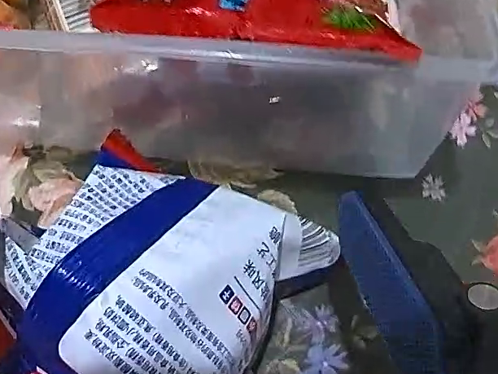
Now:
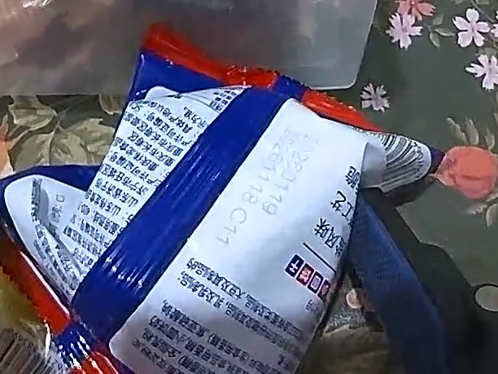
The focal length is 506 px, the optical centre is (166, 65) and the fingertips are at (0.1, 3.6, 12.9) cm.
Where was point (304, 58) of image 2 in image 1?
[376, 147]
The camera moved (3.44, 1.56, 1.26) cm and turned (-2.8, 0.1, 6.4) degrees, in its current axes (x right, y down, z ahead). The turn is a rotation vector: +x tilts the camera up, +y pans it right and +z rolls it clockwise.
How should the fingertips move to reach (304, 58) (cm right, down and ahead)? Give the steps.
Match in image 1: (376, 147)
Lens distortion: too large to triangulate
Depth by eye ≈ 14.3 cm
Right of the camera = (x - centre x) * depth / focal length = (304 - 166) * 14.3 / 506 = 3.9 cm
Down from the camera = (y - centre y) * depth / focal length = (58 - 65) * 14.3 / 506 = -0.2 cm
From the fingertips = (right, down, depth) - fingertips = (3.9, -0.2, 14.3) - (0.1, 3.6, 12.9) = (3.8, -3.8, 1.4) cm
If I closed now, would that point be between the fingertips? no
